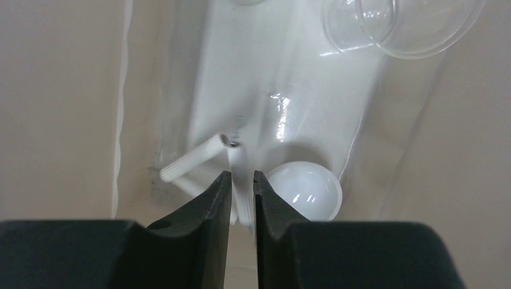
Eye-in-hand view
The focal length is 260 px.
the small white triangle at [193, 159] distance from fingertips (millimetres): 61
